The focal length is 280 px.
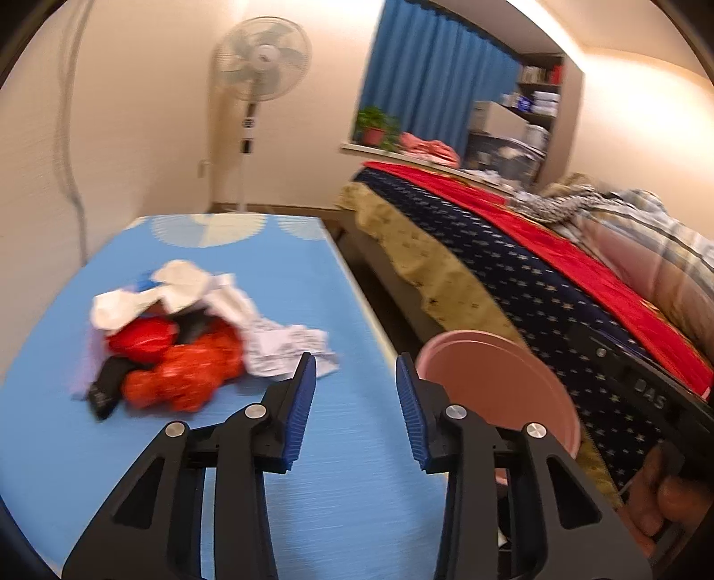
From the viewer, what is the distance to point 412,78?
5.947 ft

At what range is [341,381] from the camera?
258 mm

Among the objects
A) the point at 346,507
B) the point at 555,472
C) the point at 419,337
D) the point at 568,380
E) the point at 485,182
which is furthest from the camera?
the point at 485,182

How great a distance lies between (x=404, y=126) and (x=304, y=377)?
2.461 meters

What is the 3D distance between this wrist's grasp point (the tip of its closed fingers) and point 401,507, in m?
0.133

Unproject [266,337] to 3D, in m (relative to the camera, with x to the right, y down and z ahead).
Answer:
(-0.088, 0.044, 0.252)

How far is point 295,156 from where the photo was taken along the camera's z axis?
55.45 inches

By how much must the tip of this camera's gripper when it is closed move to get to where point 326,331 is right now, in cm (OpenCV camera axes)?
(-3.6, 1.1, 18.5)

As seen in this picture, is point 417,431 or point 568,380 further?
point 568,380

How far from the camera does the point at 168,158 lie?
62.6cm

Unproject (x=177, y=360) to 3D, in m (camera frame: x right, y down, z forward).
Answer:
(-0.139, 0.053, 0.175)

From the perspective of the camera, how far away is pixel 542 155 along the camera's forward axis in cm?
190.6

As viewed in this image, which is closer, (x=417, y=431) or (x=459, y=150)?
(x=417, y=431)

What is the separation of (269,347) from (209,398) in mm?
75

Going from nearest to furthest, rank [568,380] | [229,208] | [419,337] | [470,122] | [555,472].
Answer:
[555,472] < [568,380] < [419,337] < [229,208] < [470,122]

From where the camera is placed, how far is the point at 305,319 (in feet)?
1.075

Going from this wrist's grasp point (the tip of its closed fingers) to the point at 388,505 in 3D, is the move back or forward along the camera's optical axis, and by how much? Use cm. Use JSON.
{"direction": "forward", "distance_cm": 2.7}

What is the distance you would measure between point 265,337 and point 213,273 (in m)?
0.185

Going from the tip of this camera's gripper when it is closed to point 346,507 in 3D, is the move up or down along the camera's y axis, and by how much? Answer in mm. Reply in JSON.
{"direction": "down", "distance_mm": 119}

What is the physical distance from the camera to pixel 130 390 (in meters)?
0.155

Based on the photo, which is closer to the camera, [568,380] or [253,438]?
[253,438]

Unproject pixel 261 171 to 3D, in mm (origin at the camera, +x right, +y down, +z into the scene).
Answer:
(-543, -678, 1384)

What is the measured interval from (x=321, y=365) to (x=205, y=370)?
114 millimetres

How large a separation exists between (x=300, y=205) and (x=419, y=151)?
0.894m

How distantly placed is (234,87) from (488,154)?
211.0cm

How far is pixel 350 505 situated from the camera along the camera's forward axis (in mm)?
153

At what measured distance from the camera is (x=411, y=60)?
5.598 ft
